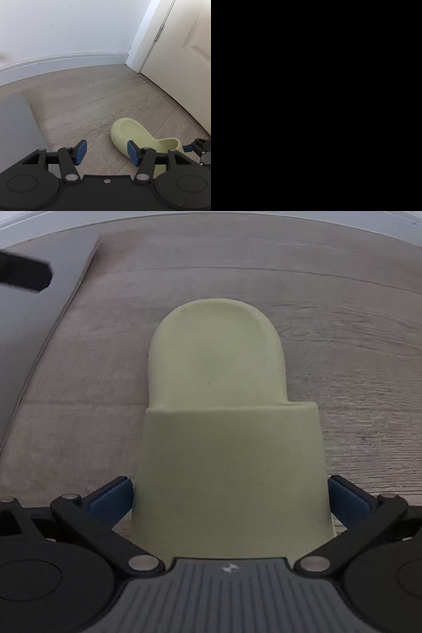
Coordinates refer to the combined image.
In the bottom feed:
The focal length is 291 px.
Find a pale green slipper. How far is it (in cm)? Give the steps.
Location: (229, 423)
Edges: (143, 430), (321, 429)
Span in the image = √((321 - 143)² + (430 - 429)²) = 178 px
Physical span ≈ 7.7 cm
Depth = focal length · physical span / span in the image = 291 · 7.7 / 178 = 12.6 cm
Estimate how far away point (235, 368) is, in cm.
16.0
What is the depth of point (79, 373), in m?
0.22
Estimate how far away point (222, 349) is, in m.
0.17
